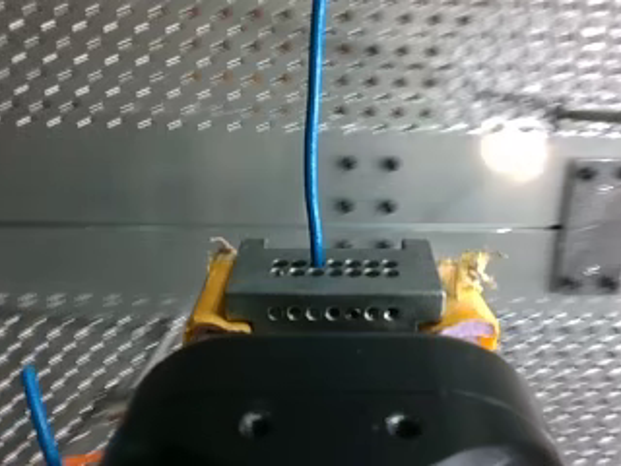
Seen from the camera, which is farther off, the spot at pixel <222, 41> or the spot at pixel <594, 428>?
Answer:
spot at pixel <594, 428>
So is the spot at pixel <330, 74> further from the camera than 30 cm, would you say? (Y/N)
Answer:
Y.
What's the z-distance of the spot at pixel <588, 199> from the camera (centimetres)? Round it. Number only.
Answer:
41
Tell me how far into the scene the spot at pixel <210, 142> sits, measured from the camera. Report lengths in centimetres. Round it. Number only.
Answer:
40
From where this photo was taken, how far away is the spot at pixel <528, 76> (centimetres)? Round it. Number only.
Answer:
40
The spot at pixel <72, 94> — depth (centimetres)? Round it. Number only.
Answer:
39
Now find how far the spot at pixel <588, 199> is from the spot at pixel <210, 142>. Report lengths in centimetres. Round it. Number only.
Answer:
27
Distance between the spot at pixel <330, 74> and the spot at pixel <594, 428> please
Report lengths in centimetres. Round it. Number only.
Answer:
35
